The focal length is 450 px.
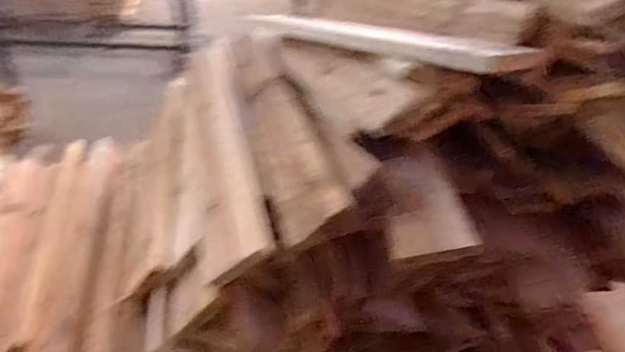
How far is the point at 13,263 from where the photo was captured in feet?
2.399

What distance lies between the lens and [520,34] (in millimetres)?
490

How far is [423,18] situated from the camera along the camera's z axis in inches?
24.16

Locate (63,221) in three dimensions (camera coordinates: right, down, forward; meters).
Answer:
(-0.438, 0.080, 0.780)

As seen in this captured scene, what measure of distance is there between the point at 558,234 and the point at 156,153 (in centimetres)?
65.0

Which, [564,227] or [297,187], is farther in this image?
[564,227]

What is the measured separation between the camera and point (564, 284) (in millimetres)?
649

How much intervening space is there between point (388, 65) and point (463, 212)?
0.657ft

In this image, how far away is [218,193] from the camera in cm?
57.9

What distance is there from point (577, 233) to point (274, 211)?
1.394ft

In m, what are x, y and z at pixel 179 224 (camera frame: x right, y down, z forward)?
(-0.184, 0.067, 0.620)

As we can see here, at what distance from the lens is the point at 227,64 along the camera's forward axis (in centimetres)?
79.5

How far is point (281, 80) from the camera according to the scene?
697 mm

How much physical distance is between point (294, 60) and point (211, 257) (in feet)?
1.152

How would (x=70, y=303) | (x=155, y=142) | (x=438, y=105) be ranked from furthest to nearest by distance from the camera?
(x=155, y=142) > (x=70, y=303) > (x=438, y=105)

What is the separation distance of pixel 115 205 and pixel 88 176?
15.6 cm

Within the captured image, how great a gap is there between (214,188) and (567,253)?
1.638ft

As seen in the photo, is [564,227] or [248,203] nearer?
[248,203]

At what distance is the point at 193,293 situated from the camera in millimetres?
535

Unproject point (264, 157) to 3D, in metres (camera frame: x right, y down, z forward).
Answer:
(-0.063, -0.025, 0.588)

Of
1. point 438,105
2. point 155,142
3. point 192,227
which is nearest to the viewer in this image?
point 438,105

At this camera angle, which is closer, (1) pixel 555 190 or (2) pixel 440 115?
(2) pixel 440 115

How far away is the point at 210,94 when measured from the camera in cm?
76.5
